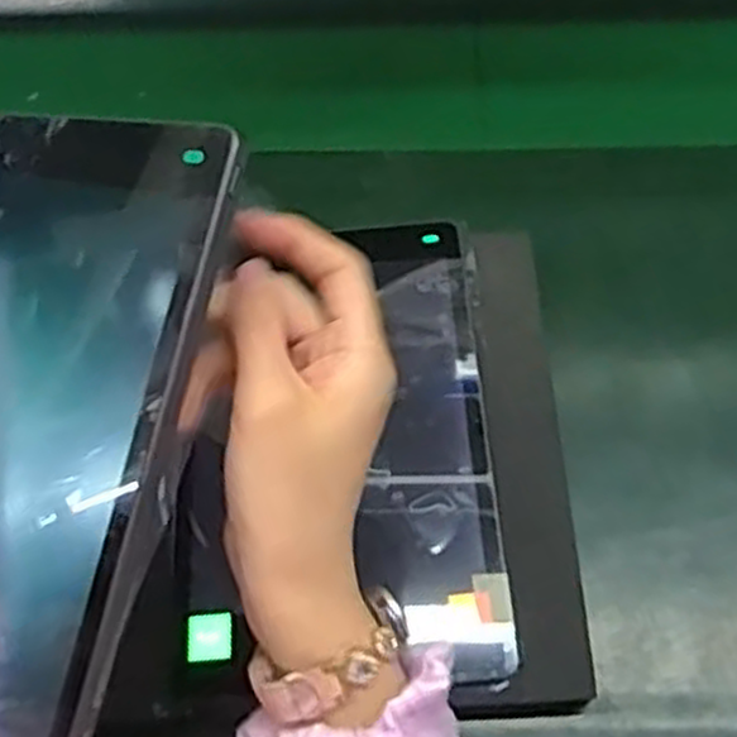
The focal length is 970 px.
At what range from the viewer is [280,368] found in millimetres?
328

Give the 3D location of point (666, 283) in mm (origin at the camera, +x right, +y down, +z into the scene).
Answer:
(193, -56, 620)

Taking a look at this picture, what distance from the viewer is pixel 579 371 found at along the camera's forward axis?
589 mm

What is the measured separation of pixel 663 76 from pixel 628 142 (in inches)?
2.65

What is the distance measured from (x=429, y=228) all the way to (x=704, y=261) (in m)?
0.186

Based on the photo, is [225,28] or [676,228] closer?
[676,228]

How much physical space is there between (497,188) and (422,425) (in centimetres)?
20.6

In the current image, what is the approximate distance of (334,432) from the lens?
1.079ft

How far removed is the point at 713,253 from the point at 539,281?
118 mm

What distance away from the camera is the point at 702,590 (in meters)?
0.543

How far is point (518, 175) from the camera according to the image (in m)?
0.664

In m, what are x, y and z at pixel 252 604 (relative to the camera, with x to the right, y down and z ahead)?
(-0.038, 0.075, 0.326)

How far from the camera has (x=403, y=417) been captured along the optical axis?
537mm

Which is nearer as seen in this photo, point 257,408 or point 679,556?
point 257,408

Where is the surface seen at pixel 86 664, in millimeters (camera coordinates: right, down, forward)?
(-85, 88, 306)

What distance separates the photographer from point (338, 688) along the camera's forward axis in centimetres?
32.9

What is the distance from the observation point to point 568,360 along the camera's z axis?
1.944 ft

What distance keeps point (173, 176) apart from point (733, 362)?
40.1 cm

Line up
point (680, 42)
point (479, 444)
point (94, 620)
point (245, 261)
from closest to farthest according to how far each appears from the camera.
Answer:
point (94, 620) → point (245, 261) → point (479, 444) → point (680, 42)

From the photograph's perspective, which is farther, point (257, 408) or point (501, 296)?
point (501, 296)

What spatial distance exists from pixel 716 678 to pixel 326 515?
0.983 feet

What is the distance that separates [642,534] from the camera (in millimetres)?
553

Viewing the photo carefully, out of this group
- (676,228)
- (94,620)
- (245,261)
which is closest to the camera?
(94,620)
